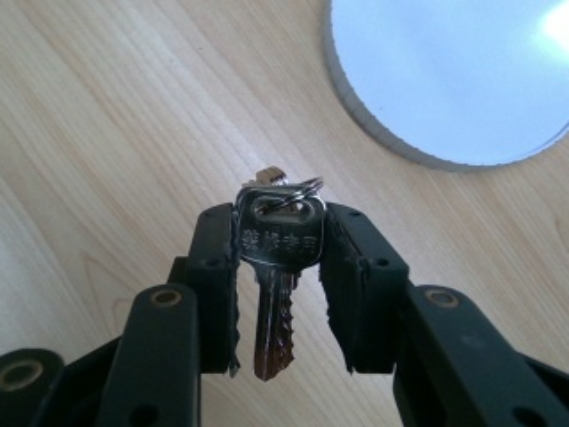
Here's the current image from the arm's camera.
The depth at the point at column 559, row 281 is 25 cm.
The estimated depth of the point at column 566, row 127 from the camera is 24 cm.
The point at column 536, row 216 sits 25 cm from the camera.
The estimated depth of the point at column 192, row 148 from the camera is 22 cm.
From the lens, the point at column 514, row 338 is about 24 cm away.
